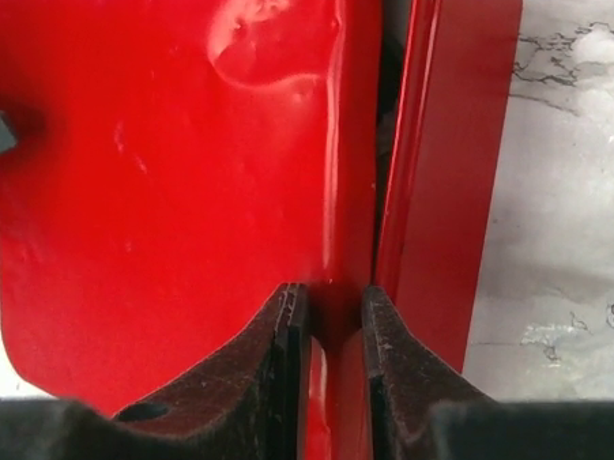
Weighing the spot at pixel column 168, row 411 against the spot at pixel column 546, row 316 for camera distance, the nearer is the spot at pixel column 168, row 411.
As the crow flies, the spot at pixel column 546, row 316 to the spot at pixel column 415, row 0 is 10.6 centimeters.
Along the optical axis, the spot at pixel column 100, row 398 is offset behind the spot at pixel column 415, row 0 by 7.7 centimeters.
In this image, the depth of the spot at pixel column 106, row 48 is roughly 19.0 centimeters.
Looking through the camera, the spot at pixel column 595, row 266 is about 17.1 centimeters away.
From the lens, the spot at pixel column 105, row 101 is about 19.3 centimeters away.
